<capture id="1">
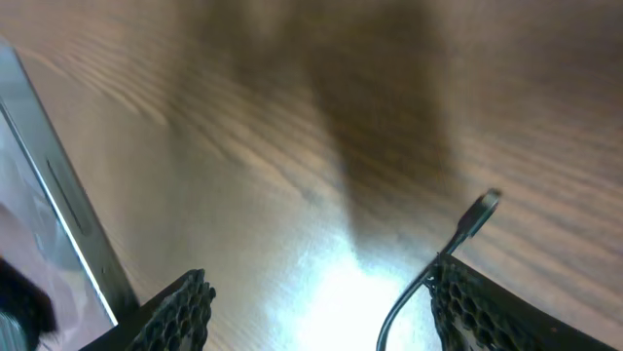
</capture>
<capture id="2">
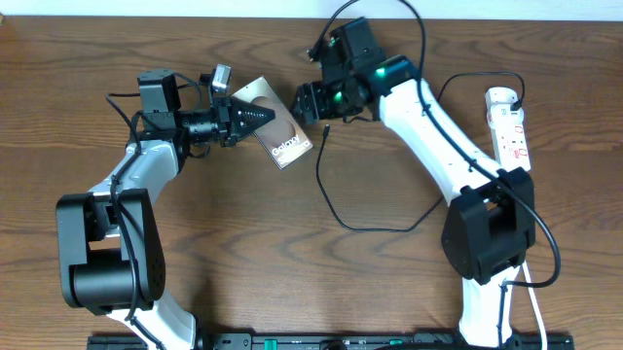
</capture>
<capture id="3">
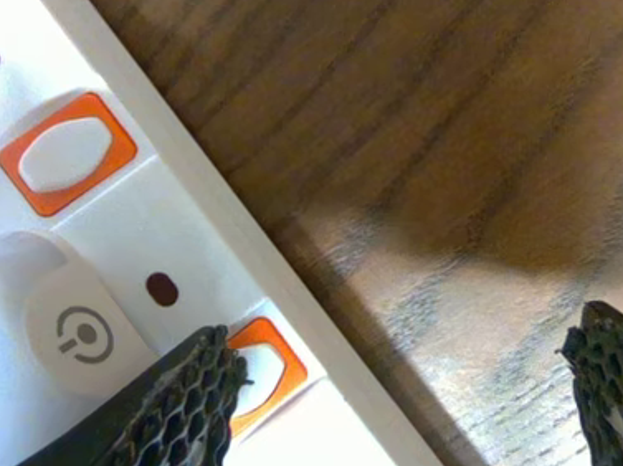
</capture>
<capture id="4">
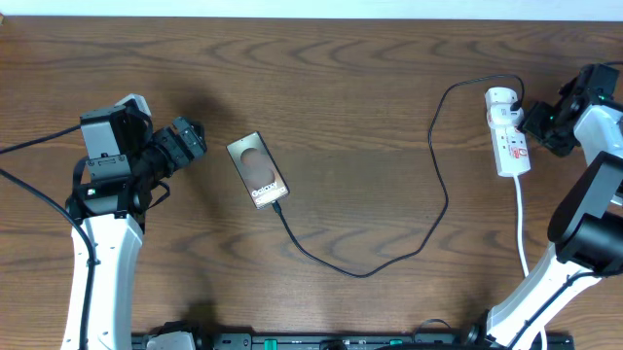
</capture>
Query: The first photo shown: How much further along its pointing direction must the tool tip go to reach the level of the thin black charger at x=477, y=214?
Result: The fingertips would draw level with the thin black charger at x=477, y=214 after a forward move of 9.9 cm.
